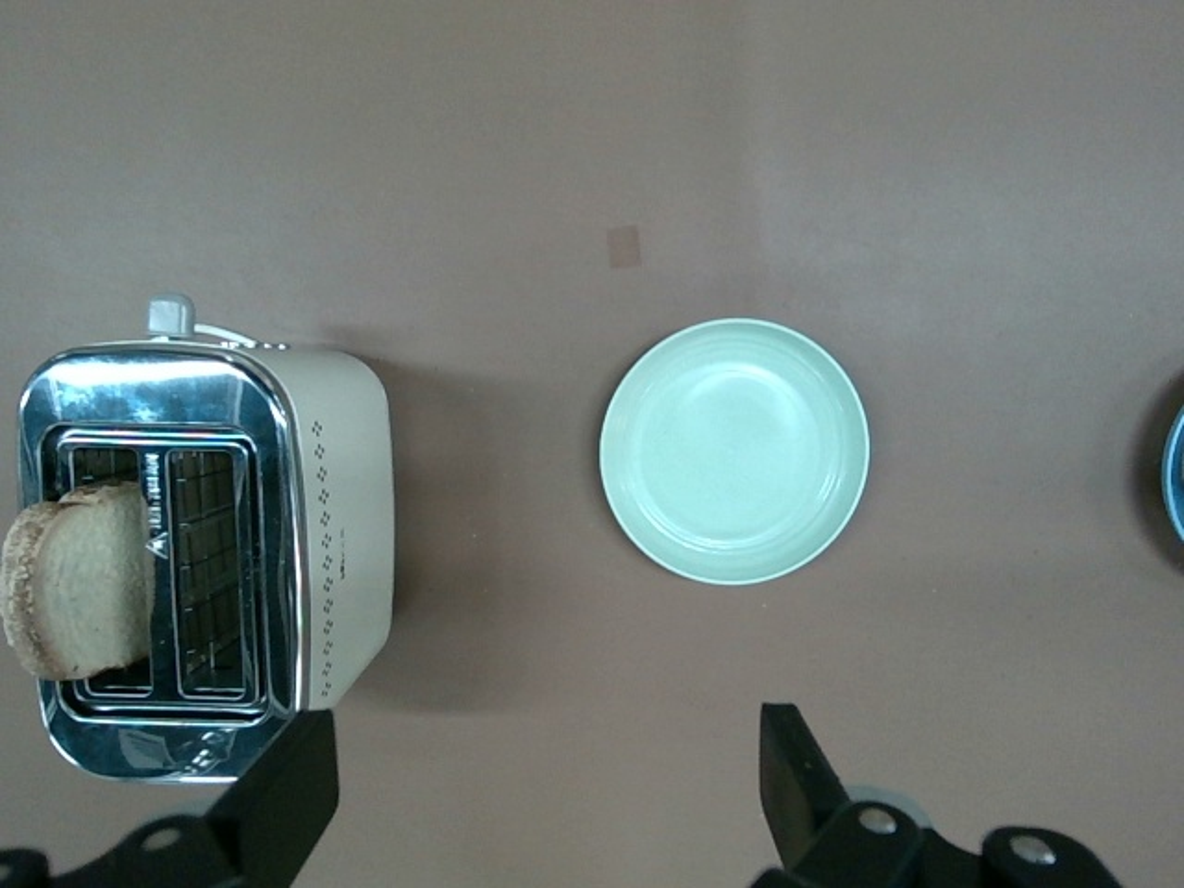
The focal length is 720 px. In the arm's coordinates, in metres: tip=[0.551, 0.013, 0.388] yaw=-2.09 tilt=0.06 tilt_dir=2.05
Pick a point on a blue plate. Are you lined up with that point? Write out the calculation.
Blue plate: at (733, 435)
Spot straight below the gripper: (600, 466)
Error right in the picture ≈ 0.101 m
Error up in the picture ≈ 0.019 m
Picture right, in the arm's axes = (cos(yaw), sin(yaw)) = (cos(-2.09), sin(-2.09)) = (-0.496, -0.868)
Picture up, in the arm's axes = (-sin(yaw), cos(yaw)) = (0.868, -0.496)
Move = error right · picture right + error up · picture up = 0.101 · (-0.496, -0.868) + 0.019 · (0.868, -0.496) = (-0.034, -0.097) m
Goal = tip + move = (0.551, 0.013) + (-0.034, -0.097) = (0.517, -0.084) m
Distance to move = √((-0.034)² + (-0.097)²) = 0.103 m
Lined up (within 0.02 m)? 0.103 ≥ 0.02, so no
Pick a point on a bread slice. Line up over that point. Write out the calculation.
Bread slice: at (76, 563)
Spot straight below the gripper: (600, 466)
Error right in the picture ≈ -0.261 m
Error up in the picture ≈ -0.018 m
Picture right, in the arm's axes = (cos(yaw), sin(yaw)) = (cos(-2.09), sin(-2.09)) = (-0.496, -0.868)
Picture up, in the arm's axes = (-sin(yaw), cos(yaw)) = (0.868, -0.496)
Move = error right · picture right + error up · picture up = -0.261 · (-0.496, -0.868) + (-0.018) · (0.868, -0.496) = (0.114, 0.235) m
Goal = tip + move = (0.551, 0.013) + (0.114, 0.235) = (0.665, 0.248) m
Distance to move = √(0.114² + 0.235²) = 0.261 m
Lined up to begin with (within 0.02 m)? 0.261 ≥ 0.02, so no
